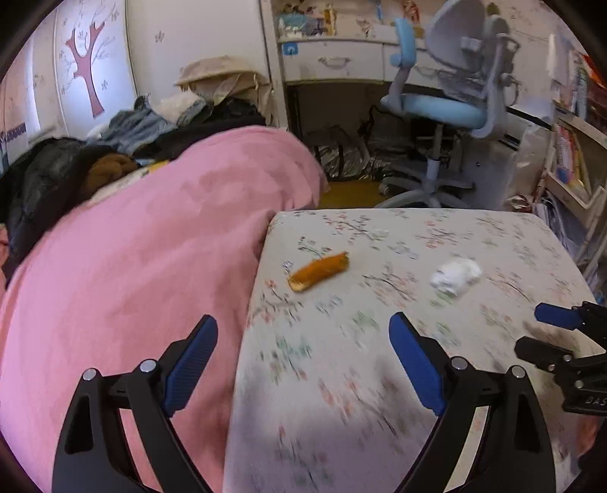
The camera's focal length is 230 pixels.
Input: Estimate how far the pink duvet at (132, 265) lies from pixel (195, 76) in the physical scene. Answer in millimetres. (Use 'skip' if it's out of view.)
Output: roughly 765 millimetres
Input: Give a pixel on a crumpled white tissue, and its distance along the optical axis in millimetres. (Use 'skip' if it's out of view.)
Output: (456, 274), 203 millimetres
Input: Does the gap between the lens and pixel (334, 158) exceed 600 millimetres?
Output: yes
Input: depth from camera for the floral mattress at (341, 360)
Answer in millimetres. (Use 'skip' if it's out of view.)
Output: roughly 162 millimetres
Input: is there a blue desk chair here
Output: yes
Input: Which is at less depth: pixel (351, 391) or pixel (130, 130)?
Output: pixel (351, 391)
